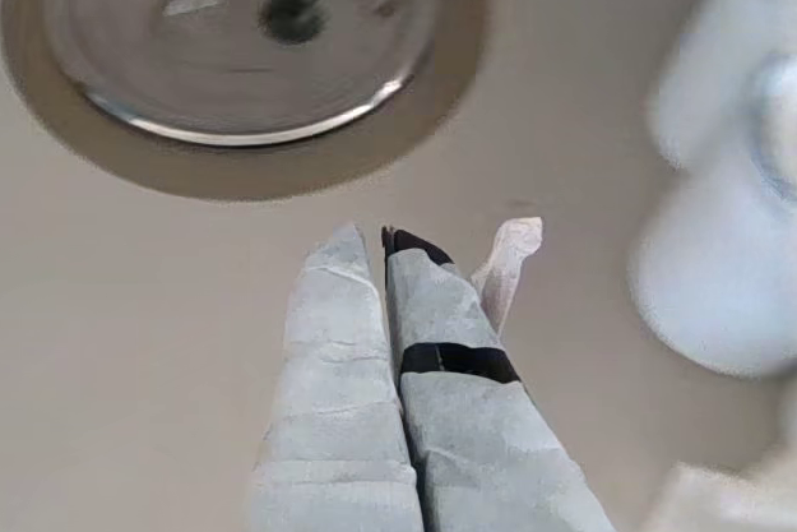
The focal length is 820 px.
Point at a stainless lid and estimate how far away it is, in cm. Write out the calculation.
Position in the image: (174, 47)
Edge pixels: (46, 1), (438, 1)
Size in the image = 438 - 46 = 392 px
Physical size ≈ 24.8 cm
Distance from the camera = focal length × physical size / size in the image = 820 × 24.8 / 392 = 51.9 cm
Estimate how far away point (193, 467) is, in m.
0.393
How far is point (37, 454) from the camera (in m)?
0.395
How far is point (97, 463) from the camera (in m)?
0.393
